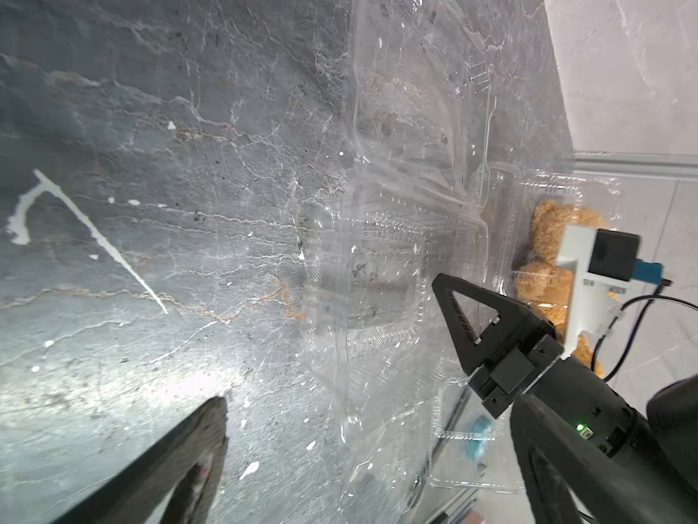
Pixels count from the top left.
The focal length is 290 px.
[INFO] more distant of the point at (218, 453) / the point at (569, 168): The point at (569, 168)
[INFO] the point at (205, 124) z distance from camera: 0.140 m
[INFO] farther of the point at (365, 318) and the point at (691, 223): The point at (691, 223)
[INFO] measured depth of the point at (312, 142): 0.178 m
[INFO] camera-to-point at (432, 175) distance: 0.266 m
